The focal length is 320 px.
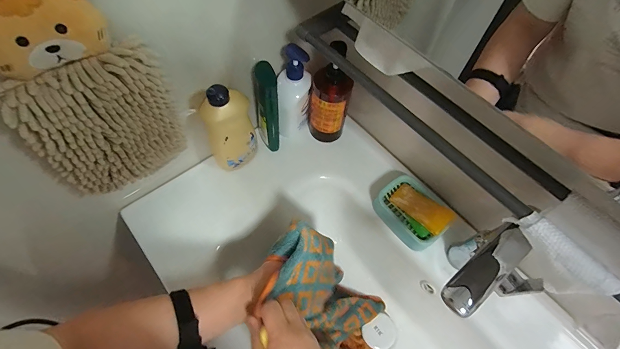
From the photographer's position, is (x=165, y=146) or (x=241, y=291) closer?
(x=241, y=291)

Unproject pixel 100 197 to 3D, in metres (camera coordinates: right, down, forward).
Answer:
(-0.346, 0.039, 0.522)

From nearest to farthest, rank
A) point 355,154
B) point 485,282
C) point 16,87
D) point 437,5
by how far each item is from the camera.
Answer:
point 16,87
point 485,282
point 355,154
point 437,5

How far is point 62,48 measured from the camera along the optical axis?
0.959 ft

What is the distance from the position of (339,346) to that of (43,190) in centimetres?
53.8

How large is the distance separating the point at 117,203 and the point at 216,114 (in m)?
0.247

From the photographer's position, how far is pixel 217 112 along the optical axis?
48.6 centimetres

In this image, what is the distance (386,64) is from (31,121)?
38.5 cm

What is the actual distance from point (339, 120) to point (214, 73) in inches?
9.41

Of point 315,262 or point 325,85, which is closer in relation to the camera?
point 315,262

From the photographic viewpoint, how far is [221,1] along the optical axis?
1.418 ft

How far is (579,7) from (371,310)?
0.626 meters

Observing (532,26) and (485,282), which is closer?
(485,282)

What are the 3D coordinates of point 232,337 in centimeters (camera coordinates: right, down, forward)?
(-10.3, 21.5, 41.8)

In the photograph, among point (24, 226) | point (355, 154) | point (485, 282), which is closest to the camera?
point (485, 282)

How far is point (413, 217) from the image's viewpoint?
0.558m

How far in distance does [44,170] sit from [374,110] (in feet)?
1.908

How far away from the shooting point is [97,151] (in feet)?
1.283

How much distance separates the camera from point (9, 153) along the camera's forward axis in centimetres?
37.8

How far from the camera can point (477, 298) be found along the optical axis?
1.145ft

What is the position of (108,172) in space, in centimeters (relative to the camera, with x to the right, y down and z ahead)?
(-27.1, -0.2, 42.6)

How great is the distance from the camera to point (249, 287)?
419 mm

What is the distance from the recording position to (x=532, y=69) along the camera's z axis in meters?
0.649
